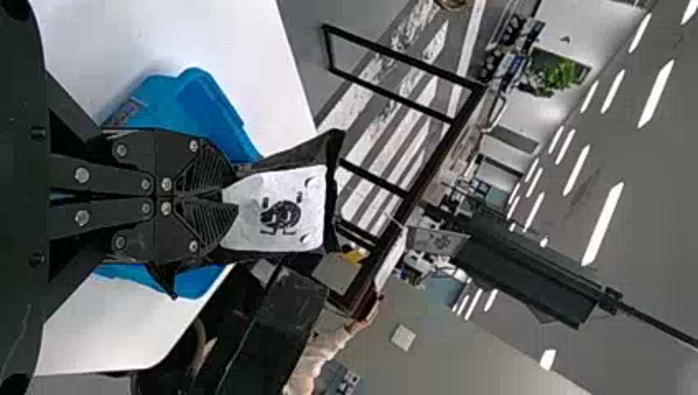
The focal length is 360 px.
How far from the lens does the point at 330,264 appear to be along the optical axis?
102.95 inches

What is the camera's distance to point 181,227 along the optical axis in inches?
6.12

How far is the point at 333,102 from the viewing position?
2.491 m

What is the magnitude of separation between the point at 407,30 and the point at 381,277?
234.5cm

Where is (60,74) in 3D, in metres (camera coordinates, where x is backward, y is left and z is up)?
(-0.333, 0.273, 0.115)

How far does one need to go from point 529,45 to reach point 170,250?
8.863 m

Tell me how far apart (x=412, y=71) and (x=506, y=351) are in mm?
2668

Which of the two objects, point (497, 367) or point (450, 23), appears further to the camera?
point (450, 23)

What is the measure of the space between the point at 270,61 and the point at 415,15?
285.7cm

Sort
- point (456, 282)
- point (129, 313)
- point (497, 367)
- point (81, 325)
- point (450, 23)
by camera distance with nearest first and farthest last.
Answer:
point (81, 325) < point (129, 313) < point (497, 367) < point (450, 23) < point (456, 282)

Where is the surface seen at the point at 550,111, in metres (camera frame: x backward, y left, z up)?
(-8.242, -4.686, 1.986)

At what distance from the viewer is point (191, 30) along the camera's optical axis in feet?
1.403

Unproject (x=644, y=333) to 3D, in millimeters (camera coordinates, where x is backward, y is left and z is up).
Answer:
(-2733, -2285, -1064)

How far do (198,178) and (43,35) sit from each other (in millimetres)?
278

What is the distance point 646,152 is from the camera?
4.320 meters

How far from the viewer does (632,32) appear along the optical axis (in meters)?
7.328

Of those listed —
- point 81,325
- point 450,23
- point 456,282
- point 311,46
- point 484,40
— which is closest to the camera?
point 81,325

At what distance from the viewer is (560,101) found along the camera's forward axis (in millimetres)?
8079

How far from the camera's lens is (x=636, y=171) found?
427.9 cm

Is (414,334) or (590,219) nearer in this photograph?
(414,334)

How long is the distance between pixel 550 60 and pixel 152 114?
9.484 m

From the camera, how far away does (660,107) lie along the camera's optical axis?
4.587 metres
